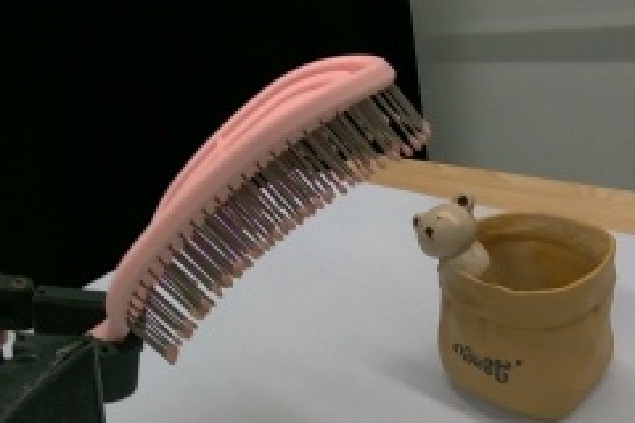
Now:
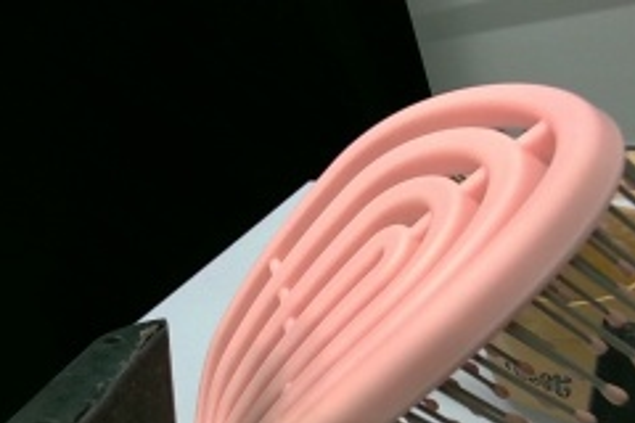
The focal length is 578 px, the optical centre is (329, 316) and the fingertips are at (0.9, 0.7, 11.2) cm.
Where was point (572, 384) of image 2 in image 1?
[512, 370]
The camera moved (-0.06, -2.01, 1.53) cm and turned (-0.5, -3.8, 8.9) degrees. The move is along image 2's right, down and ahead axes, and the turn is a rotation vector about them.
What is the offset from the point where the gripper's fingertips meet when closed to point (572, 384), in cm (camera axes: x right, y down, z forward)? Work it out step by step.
In image 1: (512, 370)
Lens distortion: small
Corrected for the turn = (512, 370) rotated by (0.5, 3.8, -8.9) degrees = (561, 334)
Parallax in y = 334 - 384 = -50 px
Pixels from centre = 334 - 316 = 18 px
Depth = (focal length × move down - pixels from centre × move ahead) / parallax = (578 × (-2.01) - 18 × 1.53) / (-50) = (-1161.78 - 27.54) / (-50) = -1189.32 / (-50) = 23.8 cm
Right of the camera = (x - centre x) × depth / focal length = (572 - 329) × 23.8 / 578 = 10.0 cm
Down from the camera = (y - centre y) × depth / focal length = (384 - 316) × 23.8 / 578 = 2.8 cm
Offset = (right, down, depth) - fingertips = (10.0, 2.8, 23.8) - (0.9, 0.7, 11.2) = (9.1, 2.1, 12.6) cm
Between the fingers? no
